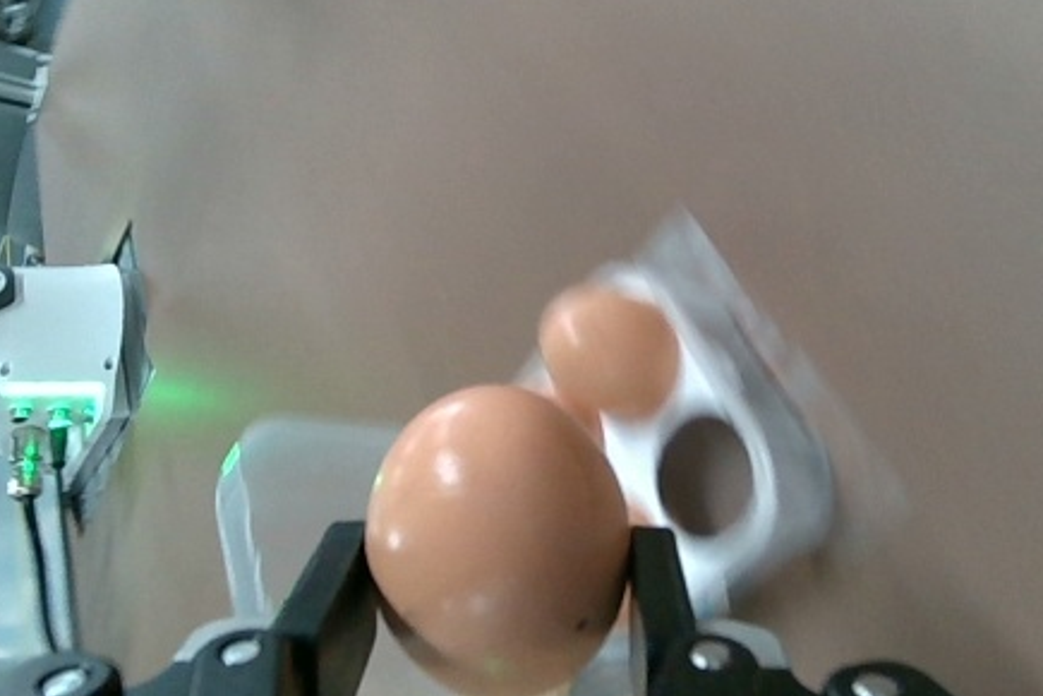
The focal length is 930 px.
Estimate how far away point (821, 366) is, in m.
0.28
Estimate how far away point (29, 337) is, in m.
0.75
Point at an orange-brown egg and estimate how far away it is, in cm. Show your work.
Pixel: (499, 534)
Endpoints: (368, 543), (626, 543)
Apparent span = 626 - 368 = 258 px
Actual span ~ 4.1 cm
Distance = focal length * actual span / apparent span = 930 * 4.1 / 258 = 14.8 cm
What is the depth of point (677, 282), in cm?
33.4
